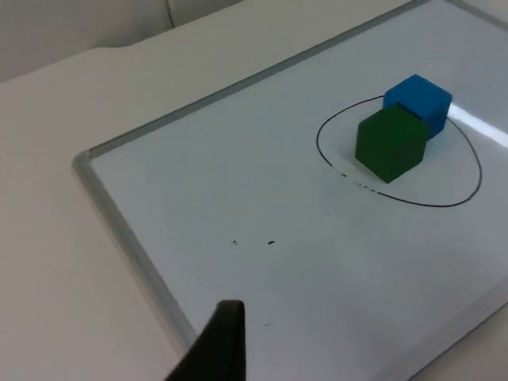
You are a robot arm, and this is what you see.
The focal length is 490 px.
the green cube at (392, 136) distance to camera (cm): 46.8
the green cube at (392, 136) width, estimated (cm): 7.3
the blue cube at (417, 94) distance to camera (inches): 19.8
